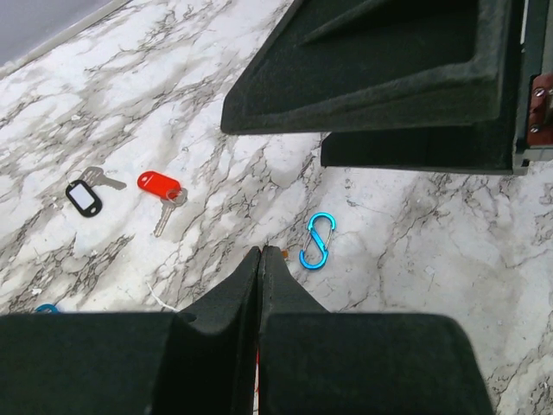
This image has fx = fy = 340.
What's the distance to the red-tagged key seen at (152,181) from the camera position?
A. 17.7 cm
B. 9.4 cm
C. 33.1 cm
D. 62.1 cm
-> C.
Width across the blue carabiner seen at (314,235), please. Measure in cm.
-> 1.9 cm.
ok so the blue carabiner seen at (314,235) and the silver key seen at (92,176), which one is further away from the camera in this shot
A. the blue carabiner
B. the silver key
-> B.
